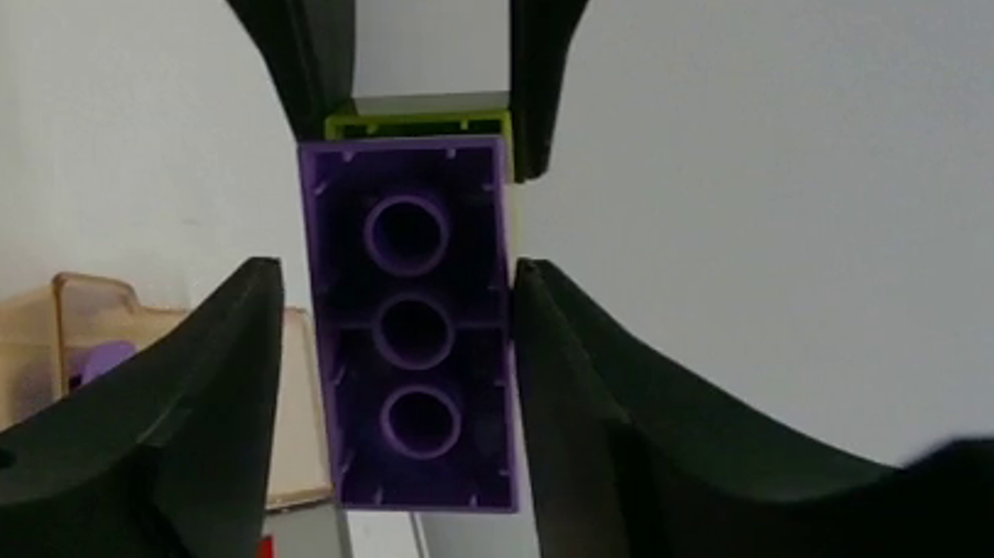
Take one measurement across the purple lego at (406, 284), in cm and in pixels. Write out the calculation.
Actual span ≈ 6.2 cm
Edges: (401, 140), (415, 507)
Span in the image = √((415 - 401)² + (507 - 140)²) = 367 px
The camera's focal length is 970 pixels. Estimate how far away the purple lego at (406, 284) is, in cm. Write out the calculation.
Depth = focal length · actual span / span in the image = 970 · 6.2 / 367 = 16.4 cm
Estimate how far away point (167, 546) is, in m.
0.073
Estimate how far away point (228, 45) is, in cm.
57.6
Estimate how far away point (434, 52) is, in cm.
69.5
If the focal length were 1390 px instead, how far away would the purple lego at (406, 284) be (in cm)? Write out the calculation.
Depth = focal length · actual span / span in the image = 1390 · 6.2 / 367 = 23.5 cm
